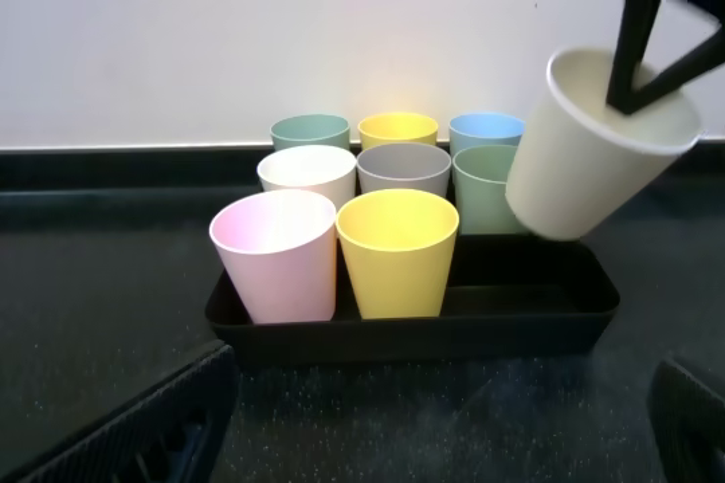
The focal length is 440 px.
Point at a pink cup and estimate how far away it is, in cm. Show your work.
Pixel: (273, 232)
Edge pixels: (272, 192), (272, 322)
Apparent span = 322 - 192 = 130 px
Real span: about 8.4 cm
Depth = focal length * real span / apparent span = 440 * 8.4 / 130 = 28.4 cm
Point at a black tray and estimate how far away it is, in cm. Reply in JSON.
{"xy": [532, 299], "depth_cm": 33.1}
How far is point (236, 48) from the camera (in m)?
0.422
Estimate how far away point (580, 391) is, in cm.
26.6
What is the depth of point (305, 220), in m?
0.289
